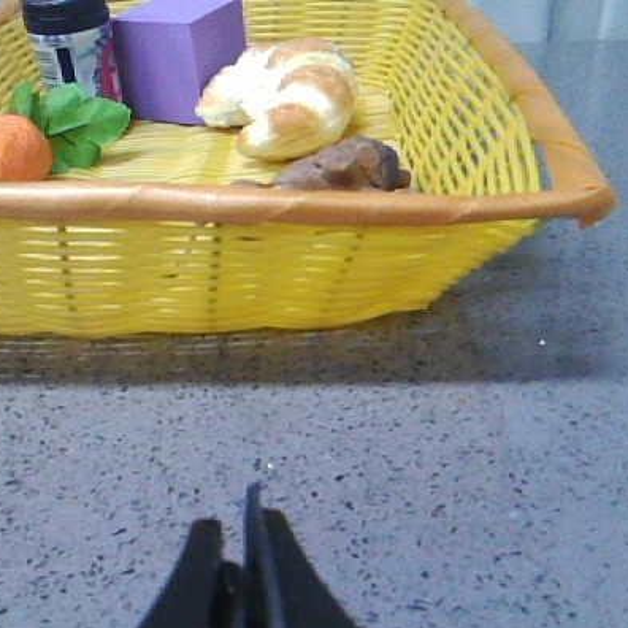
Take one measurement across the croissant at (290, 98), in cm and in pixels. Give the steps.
True size ≈ 9.4 cm
Opposite edges: (197, 114), (355, 88)
Size in the image = √((355 - 197)² + (114 - 88)²) = 160 px
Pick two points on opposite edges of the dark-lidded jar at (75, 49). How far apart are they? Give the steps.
True size ≈ 4.4 cm
Opposite edges: (34, 49), (113, 49)
Size in the image = 113 - 34 = 79 px
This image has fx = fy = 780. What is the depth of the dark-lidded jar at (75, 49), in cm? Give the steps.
Depth = focal length × true size / size in the image = 780 × 4.4 / 79 = 43.4 cm
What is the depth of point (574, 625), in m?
0.175
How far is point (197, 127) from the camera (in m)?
0.479
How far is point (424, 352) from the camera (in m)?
0.272
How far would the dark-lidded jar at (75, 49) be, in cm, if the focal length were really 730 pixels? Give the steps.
Depth = focal length × true size / size in the image = 730 × 4.4 / 79 = 40.7 cm
